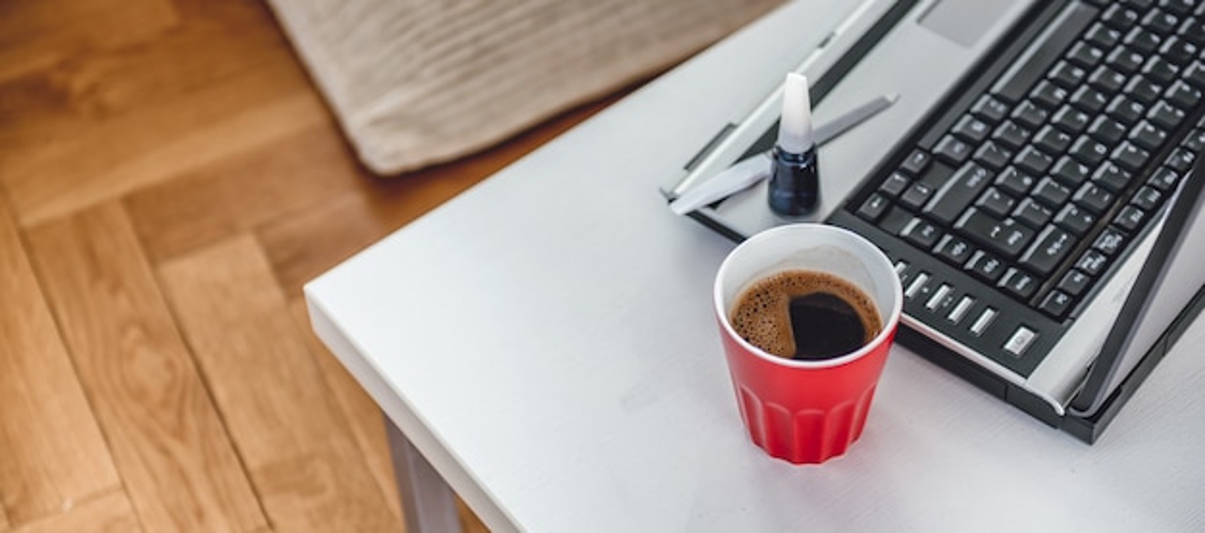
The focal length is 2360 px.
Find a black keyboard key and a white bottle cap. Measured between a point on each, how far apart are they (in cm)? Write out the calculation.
Black keyboard key: pixel (994, 231), depth ~ 104.6 cm
White bottle cap: pixel (795, 116), depth ~ 102.5 cm
Difference in the image plane ~ 10.2 cm
Depth difference = 104.6 - 102.5 = 2.1 cm
Straight-line distance = sqrt(difference in the image plane**2 + depth difference**2) = sqrt(10.2**2 + 2.1**2) = 10.4 cm
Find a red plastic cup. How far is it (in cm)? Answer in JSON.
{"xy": [807, 385], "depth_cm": 95.5}
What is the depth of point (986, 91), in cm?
110.4
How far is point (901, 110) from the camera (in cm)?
110.9
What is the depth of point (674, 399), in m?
1.039
